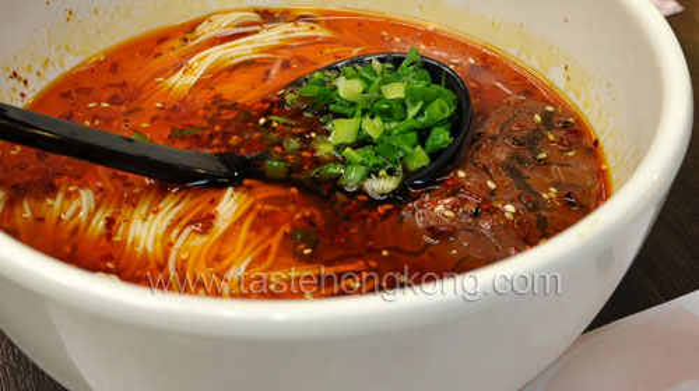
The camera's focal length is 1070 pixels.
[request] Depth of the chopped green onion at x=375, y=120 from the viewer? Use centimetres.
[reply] 36.3 centimeters
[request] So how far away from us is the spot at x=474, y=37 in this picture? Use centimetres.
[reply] 43.5 centimeters
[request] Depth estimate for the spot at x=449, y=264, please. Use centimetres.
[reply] 32.9 centimeters
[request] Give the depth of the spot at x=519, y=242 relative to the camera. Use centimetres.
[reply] 33.6 centimeters
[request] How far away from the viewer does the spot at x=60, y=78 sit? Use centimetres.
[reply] 41.4 centimeters
